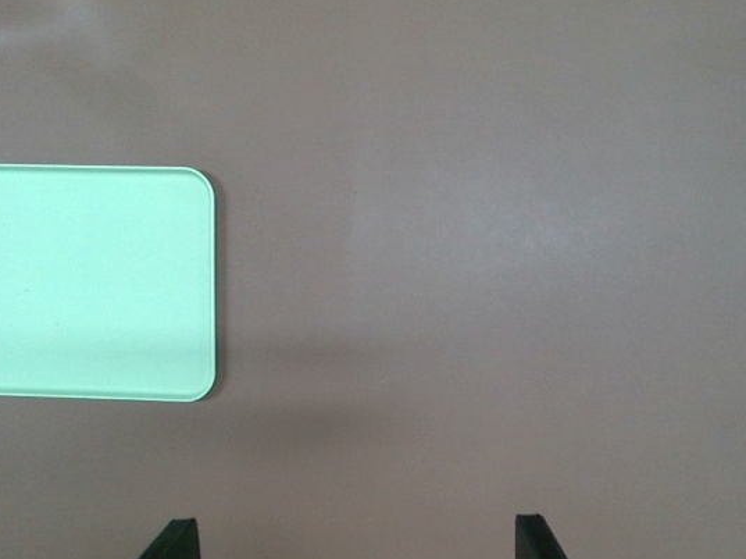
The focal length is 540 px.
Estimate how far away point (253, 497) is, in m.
0.639
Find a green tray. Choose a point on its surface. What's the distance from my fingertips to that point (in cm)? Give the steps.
Where the fingertips would meet: at (358, 524), depth ≈ 16.4 cm
Green tray: at (79, 267), depth ≈ 61.7 cm
Forward = object depth − fingertip depth = 61.7 − 16.4 = 45.3 cm
Right of the fingertips ≈ -35.2 cm
Down from the fingertips ≈ -13.1 cm
Distance = √(forward² + right² + down²) = √(45.3² + (-35.2)² + (-13.1)²) = 58.8 cm
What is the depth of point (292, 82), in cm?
58.9
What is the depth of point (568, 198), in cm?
59.0
